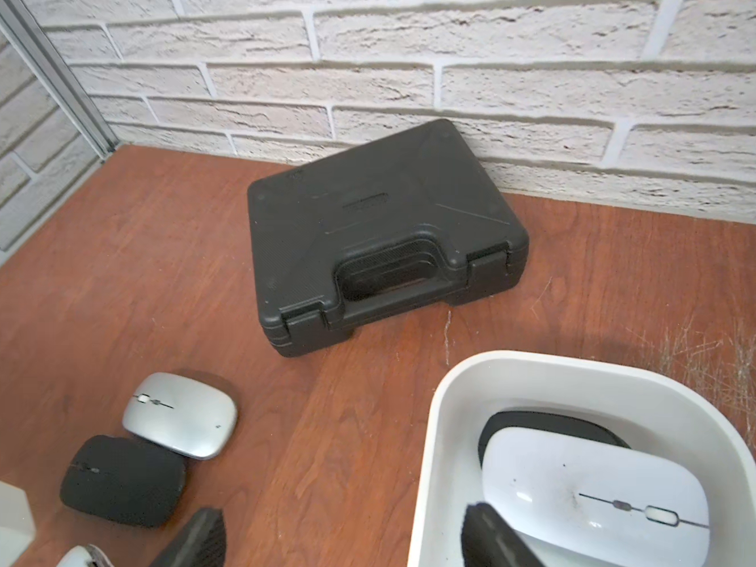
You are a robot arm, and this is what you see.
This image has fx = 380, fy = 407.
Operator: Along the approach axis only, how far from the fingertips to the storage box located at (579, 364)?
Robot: 143 mm.
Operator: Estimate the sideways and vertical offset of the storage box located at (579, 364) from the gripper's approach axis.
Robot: 149 mm right, then 50 mm down.
